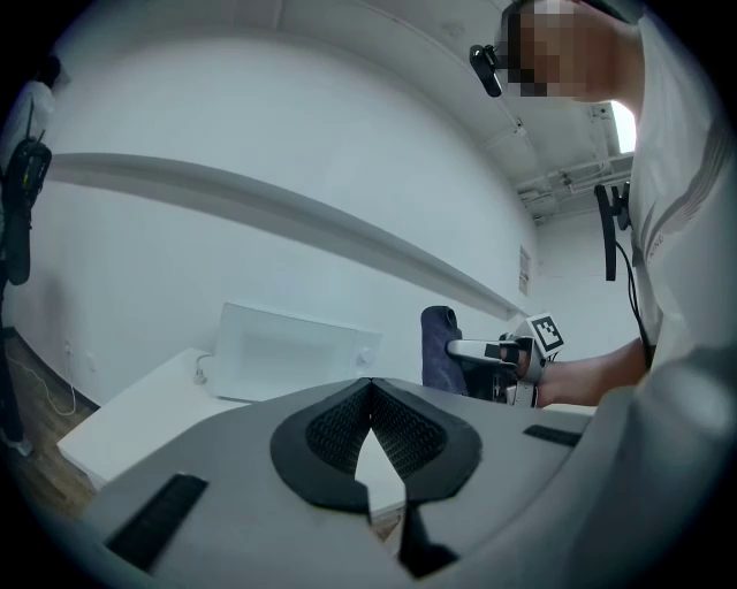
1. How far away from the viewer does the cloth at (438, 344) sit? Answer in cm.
Looks like 24.3 cm.
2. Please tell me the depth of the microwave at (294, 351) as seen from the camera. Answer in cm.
Its depth is about 42.5 cm.
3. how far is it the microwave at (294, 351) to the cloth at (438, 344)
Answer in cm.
Somewhere around 36.1 cm.
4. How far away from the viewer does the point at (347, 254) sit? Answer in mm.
Roughly 935 mm.
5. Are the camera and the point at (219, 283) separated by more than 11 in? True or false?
True
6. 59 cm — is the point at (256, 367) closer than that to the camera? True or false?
True
